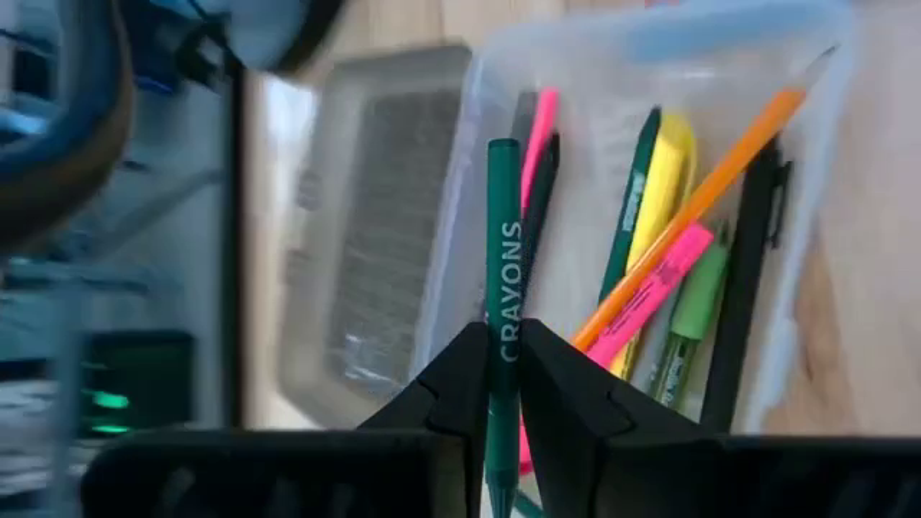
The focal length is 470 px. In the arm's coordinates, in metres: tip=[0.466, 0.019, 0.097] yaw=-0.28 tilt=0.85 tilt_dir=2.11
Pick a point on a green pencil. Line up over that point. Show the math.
Green pencil: at (502, 274)
Where the gripper would land: (636, 347)
Gap right in the picture: about 0.007 m (as if seen from straight overhead; perspective puts the point's pixel left of the landing spot)
Gap up in the picture: about 0.015 m
Picture right, in the arm's axes = (cos(yaw), sin(yaw)) = (cos(-0.28), sin(-0.28)) = (0.961, -0.276)
Picture up, in the arm's axes = (-sin(yaw), cos(yaw)) = (0.276, 0.961)
Move = gap right * picture right + gap up * picture up = 0.007 * (0.961, -0.276) + 0.015 * (0.276, 0.961) = (0.011, 0.012) m
Target = tip + move = (0.466, 0.019) + (0.011, 0.012) = (0.477, 0.031) m
Length of the move = sqrt(0.011^2 + 0.012^2) = 0.016 m
Lined up already (within 0.02 m)? 0.016 < 0.02, so yes
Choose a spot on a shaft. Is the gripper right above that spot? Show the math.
Shaft: at (500, 377)
Where the gripper would land: (636, 347)
Gap right in the picture: about 0.006 m (as if seen from straight overhead; perspective puts the point's pixel left of the landing spot)
Gap up in the picture: about -0.007 m
Picture right, in the arm's axes = (cos(yaw), sin(yaw)) = (cos(-0.28), sin(-0.28)) = (0.961, -0.276)
Picture up, in the arm's axes = (-sin(yaw), cos(yaw)) = (0.276, 0.961)
Move = gap right * picture right + gap up * picture up = 0.006 * (0.961, -0.276) + (-0.007) * (0.276, 0.961) = (0.004, -0.008) m
Target = tip + move = (0.466, 0.019) + (0.004, -0.008) = (0.470, 0.011) m
Length of the move = sqrt(0.004^2 + (-0.008)^2) = 0.009 m
Lined up (within 0.02 m)? 0.009 < 0.02, so yes
